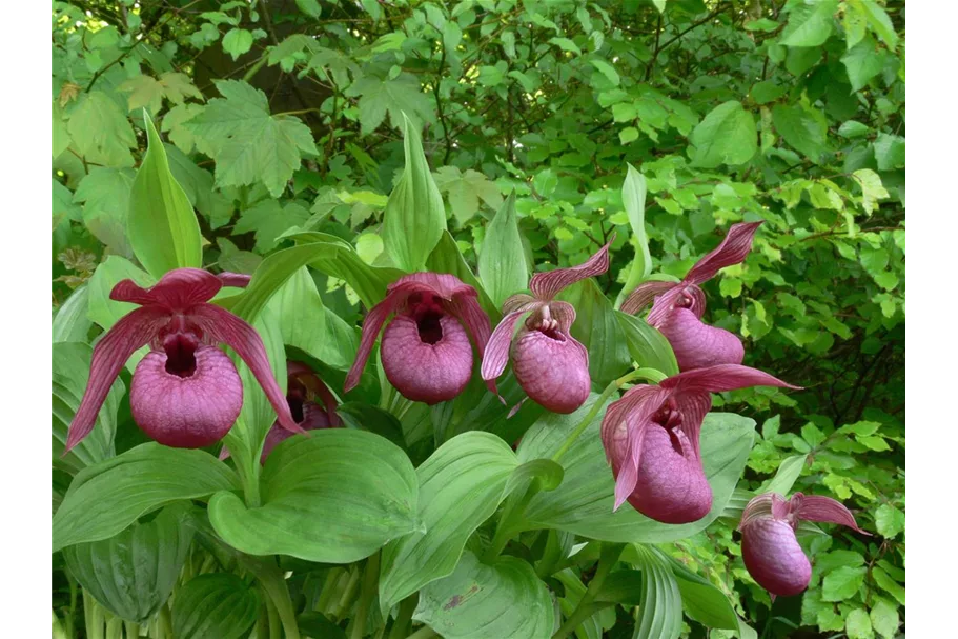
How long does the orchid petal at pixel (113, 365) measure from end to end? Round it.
3 inches

